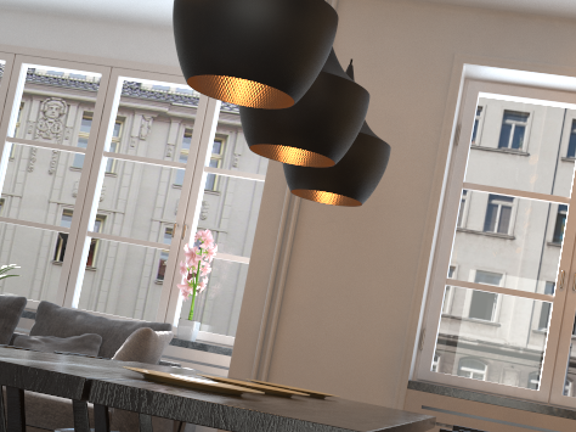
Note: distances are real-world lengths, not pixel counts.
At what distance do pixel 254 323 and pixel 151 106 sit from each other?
59897 mm

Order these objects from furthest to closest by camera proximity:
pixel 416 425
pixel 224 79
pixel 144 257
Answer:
pixel 144 257, pixel 416 425, pixel 224 79

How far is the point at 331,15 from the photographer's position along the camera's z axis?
8.59 ft

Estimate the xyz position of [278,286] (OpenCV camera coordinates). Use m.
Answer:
(-0.05, 0.37, 5.63)

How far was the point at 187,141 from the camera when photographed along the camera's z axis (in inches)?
2506

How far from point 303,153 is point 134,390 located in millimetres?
1614

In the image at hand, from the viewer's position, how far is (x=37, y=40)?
23.7ft

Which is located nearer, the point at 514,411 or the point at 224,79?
the point at 224,79

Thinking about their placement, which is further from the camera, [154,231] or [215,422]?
[154,231]

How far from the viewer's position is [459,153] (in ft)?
19.2

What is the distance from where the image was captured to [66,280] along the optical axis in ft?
22.6

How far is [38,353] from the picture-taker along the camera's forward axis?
116 inches

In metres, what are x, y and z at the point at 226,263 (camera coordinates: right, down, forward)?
(-3.52, 2.74, 61.65)

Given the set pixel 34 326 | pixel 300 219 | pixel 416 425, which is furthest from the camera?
pixel 34 326

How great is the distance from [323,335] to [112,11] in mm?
2722

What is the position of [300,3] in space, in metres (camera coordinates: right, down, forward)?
(0.03, -0.49, 2.53)

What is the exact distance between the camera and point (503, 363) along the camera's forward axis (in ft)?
179

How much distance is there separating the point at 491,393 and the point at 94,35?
11.6 ft

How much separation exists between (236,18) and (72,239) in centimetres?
465

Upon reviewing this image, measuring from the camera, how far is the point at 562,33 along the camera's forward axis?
562 cm

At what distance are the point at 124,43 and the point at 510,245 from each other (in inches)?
1990

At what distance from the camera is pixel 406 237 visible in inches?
220
